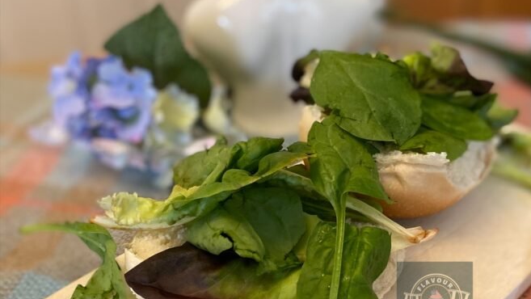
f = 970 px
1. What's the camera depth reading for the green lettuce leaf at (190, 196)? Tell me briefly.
In this image, the depth of the green lettuce leaf at (190, 196) is roughly 39.5 cm.
